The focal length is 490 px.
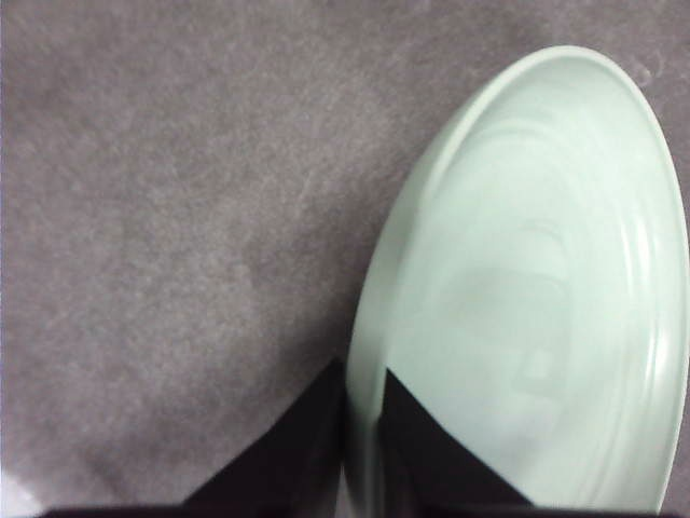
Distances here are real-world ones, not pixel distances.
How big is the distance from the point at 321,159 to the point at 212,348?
0.251ft

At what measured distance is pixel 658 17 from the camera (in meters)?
0.240

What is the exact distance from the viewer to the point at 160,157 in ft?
0.533

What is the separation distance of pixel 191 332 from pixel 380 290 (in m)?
0.085

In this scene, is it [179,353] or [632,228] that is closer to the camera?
[179,353]

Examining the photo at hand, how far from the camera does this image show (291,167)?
0.174 metres

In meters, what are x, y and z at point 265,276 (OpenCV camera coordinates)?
(-0.031, 0.007, 0.170)

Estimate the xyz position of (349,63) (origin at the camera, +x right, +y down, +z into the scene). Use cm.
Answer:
(-0.2, -7.3, 18.3)

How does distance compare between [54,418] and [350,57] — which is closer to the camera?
[54,418]

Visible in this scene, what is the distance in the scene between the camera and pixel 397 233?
0.111 metres

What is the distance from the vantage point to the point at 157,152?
162 mm

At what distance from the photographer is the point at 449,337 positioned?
0.156 meters

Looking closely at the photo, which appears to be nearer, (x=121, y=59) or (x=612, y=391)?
(x=121, y=59)

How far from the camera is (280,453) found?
0.073 m

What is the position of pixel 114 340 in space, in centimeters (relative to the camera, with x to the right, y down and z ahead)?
(-7.6, 2.6, 15.7)

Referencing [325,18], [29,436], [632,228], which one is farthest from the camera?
[632,228]

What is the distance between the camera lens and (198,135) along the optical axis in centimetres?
16.6

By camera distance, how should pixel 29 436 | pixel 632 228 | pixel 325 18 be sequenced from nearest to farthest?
pixel 29 436, pixel 325 18, pixel 632 228

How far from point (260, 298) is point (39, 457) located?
8.1cm

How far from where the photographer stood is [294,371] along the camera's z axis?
0.173 metres

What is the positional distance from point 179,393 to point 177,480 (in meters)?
0.029

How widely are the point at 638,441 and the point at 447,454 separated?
17.8 centimetres

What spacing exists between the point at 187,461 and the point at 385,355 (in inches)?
3.93
